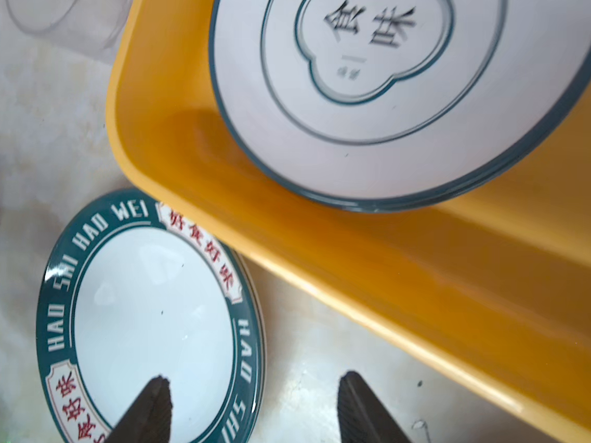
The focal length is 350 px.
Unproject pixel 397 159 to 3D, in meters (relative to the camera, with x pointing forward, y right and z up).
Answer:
(0.183, 0.051, 0.030)

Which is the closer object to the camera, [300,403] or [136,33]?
[136,33]

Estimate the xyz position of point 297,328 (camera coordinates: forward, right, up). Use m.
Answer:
(0.233, 0.000, -0.064)

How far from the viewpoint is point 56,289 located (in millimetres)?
269

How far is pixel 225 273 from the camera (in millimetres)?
223

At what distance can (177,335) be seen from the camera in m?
0.245

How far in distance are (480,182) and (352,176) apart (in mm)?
58

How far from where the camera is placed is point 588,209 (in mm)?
185

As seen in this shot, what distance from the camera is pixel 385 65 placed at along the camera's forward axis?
0.193m

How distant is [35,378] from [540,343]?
15.37 inches

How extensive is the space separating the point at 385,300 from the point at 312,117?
10.3cm

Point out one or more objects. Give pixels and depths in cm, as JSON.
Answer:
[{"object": "plastic bin", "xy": [470, 301], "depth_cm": 19.5}]

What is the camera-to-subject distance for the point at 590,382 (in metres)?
0.161

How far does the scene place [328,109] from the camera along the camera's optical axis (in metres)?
0.202

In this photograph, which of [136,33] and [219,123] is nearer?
[136,33]

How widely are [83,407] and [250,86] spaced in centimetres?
26.0

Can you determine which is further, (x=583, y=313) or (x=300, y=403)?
(x=300, y=403)

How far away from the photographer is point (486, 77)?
0.559 ft
